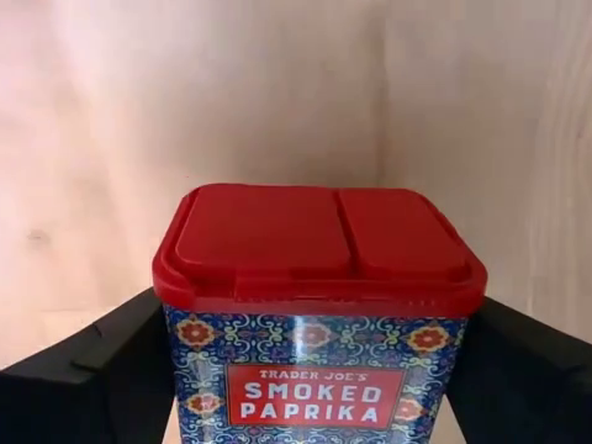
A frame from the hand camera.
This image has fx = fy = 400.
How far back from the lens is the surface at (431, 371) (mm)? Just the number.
81
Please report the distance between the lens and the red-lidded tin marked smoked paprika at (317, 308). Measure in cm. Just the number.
7.2
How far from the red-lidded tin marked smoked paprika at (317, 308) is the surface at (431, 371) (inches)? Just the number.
1.1
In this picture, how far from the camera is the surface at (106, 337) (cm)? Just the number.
6.7
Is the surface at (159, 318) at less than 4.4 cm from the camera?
no
